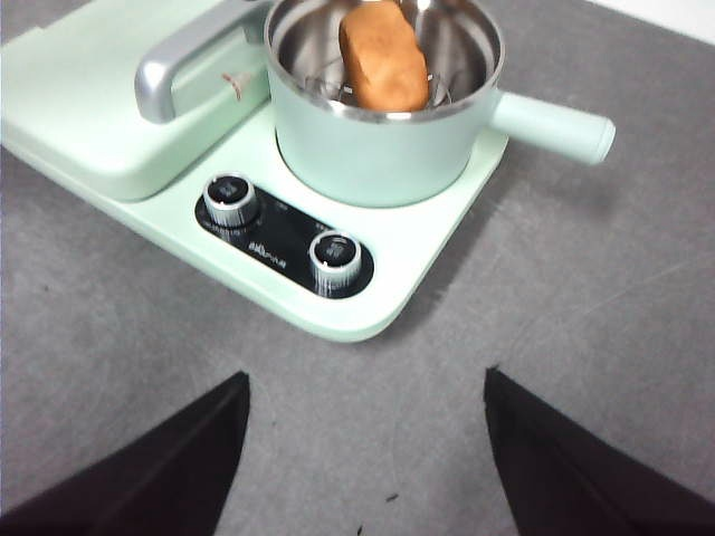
how far is the potato in front of gripper along the direction its pointing 249 mm
Which way should I jog the tool to line it up with the potato, left or right? right
In the wrist camera image, does the gripper need to move up or down to point straight at the potato? up
